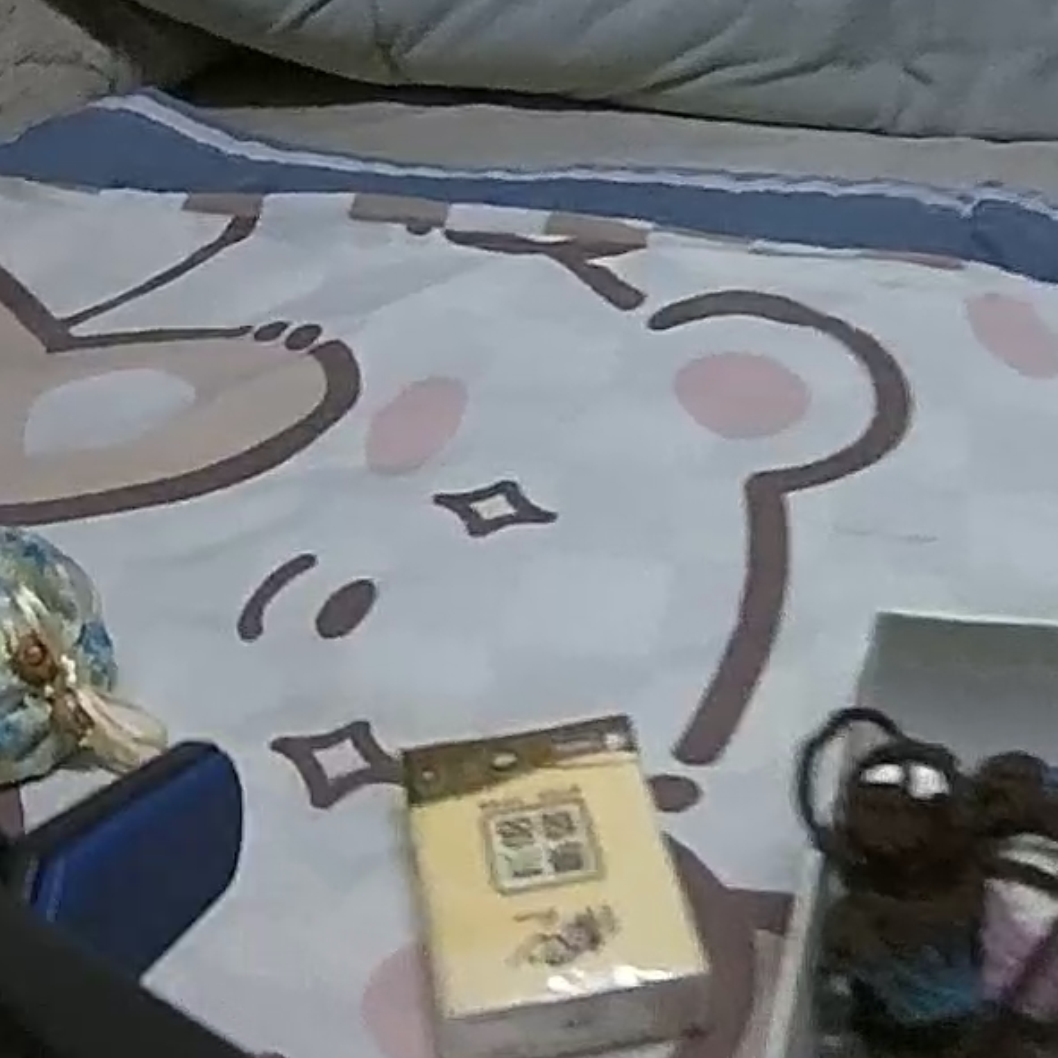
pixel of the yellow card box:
x=550, y=892
